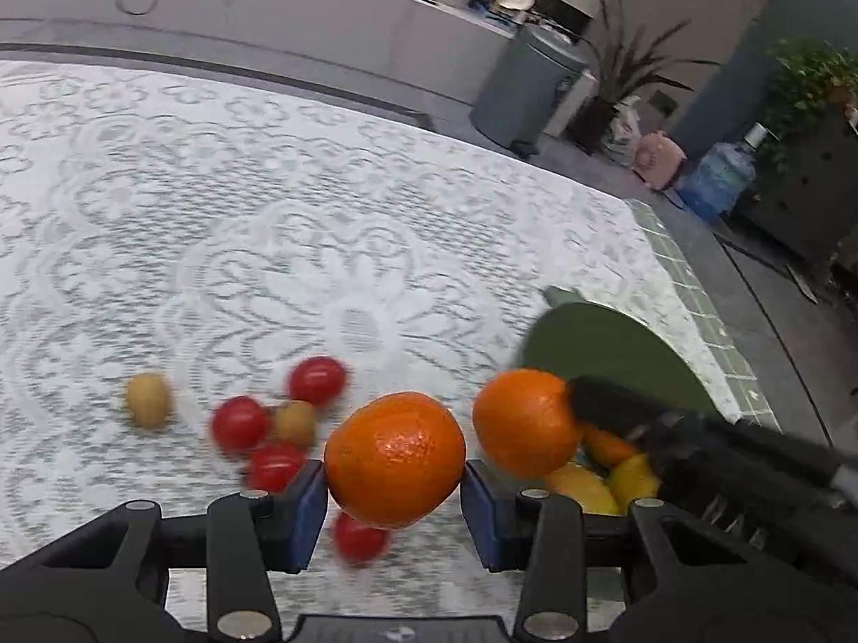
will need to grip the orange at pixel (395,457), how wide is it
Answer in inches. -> That'd be about 1.6 in.
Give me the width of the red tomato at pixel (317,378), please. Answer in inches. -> 1.2 in
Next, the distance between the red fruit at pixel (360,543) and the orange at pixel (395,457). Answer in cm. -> Close to 12.2 cm.
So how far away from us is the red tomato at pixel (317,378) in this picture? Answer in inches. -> The depth is 11.0 in.
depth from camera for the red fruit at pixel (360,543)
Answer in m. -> Maybe 0.237 m.
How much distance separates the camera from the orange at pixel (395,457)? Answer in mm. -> 134 mm from the camera.
